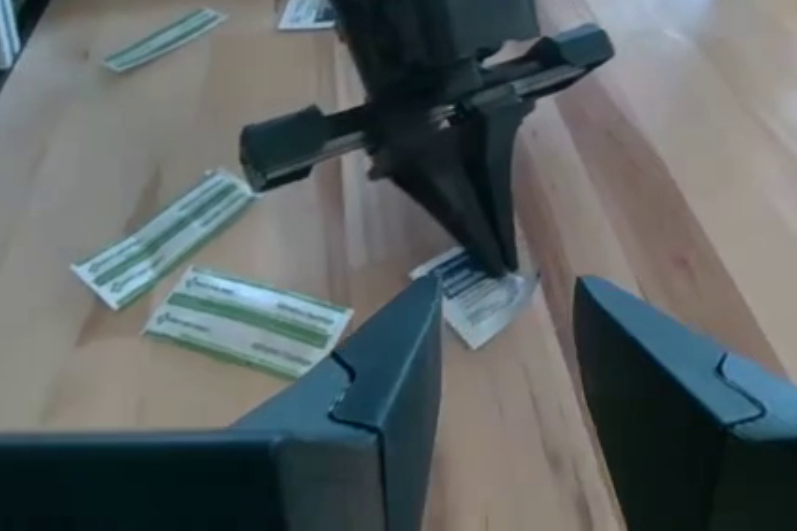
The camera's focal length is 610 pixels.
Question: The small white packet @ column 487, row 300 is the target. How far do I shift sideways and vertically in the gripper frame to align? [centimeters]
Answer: Right by 0.2 centimeters and down by 8.7 centimeters.

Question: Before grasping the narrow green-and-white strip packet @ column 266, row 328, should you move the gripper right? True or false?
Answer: False.

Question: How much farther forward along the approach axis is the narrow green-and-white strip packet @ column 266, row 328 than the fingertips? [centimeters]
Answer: 13.8 centimeters.

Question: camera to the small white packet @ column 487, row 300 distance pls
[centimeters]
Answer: 27.8 centimeters.

